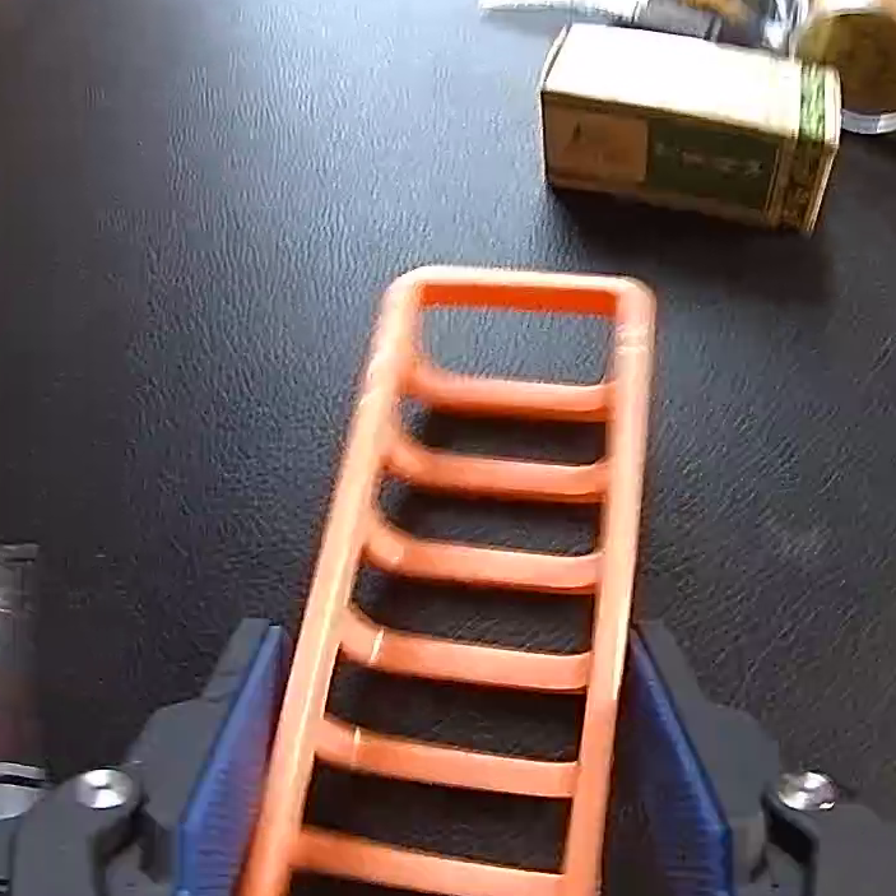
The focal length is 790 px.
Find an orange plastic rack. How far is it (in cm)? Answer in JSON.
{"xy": [399, 374], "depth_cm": 14.5}
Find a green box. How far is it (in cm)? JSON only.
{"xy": [646, 115], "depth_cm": 16.7}
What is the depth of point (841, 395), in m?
0.156
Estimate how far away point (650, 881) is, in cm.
11.4
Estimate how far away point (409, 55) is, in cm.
23.5
